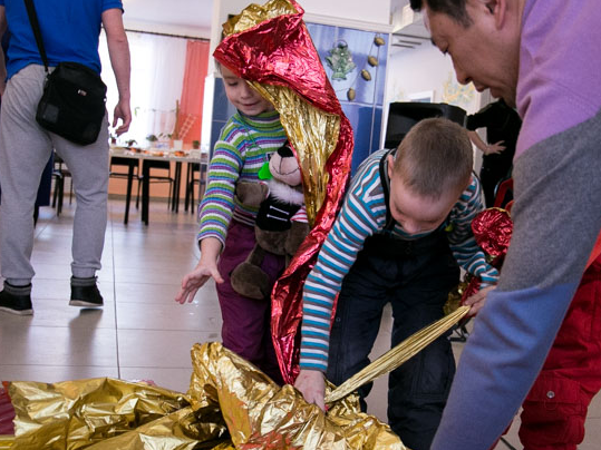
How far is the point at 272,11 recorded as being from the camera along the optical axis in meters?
1.78

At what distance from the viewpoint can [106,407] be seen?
1400mm

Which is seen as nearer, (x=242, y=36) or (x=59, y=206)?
(x=242, y=36)

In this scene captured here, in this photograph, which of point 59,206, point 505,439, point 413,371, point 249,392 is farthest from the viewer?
point 59,206

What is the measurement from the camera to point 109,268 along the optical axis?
14.0 ft

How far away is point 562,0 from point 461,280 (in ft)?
3.63

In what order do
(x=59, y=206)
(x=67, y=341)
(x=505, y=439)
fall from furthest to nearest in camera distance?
(x=59, y=206)
(x=67, y=341)
(x=505, y=439)

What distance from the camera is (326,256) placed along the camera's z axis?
1527mm

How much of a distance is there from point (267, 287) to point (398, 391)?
421 millimetres

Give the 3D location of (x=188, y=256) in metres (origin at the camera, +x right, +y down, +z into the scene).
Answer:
(-0.73, 0.21, 5.12)

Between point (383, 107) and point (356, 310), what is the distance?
3.00m

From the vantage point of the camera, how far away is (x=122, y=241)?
575 cm

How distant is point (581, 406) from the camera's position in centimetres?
147

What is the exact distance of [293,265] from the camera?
1.59m

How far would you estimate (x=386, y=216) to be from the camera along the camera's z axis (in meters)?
1.52

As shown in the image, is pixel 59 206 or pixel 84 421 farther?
pixel 59 206

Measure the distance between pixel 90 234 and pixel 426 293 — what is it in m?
1.72

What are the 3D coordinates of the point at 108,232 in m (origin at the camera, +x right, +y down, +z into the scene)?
(-1.54, 0.06, 6.34)

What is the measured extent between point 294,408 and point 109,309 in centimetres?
203

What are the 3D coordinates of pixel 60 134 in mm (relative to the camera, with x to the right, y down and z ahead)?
(-851, -321, 2828)

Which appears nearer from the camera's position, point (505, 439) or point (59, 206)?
point (505, 439)

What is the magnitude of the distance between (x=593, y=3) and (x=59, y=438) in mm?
1026

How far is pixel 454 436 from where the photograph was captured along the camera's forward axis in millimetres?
790
